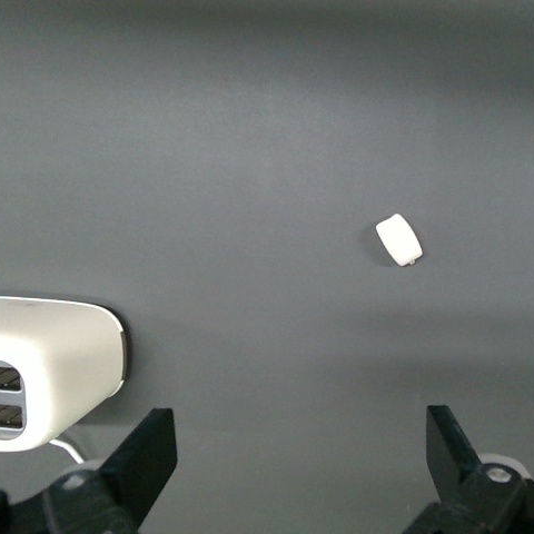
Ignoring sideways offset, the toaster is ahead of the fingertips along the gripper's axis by 256 mm.
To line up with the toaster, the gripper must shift left.
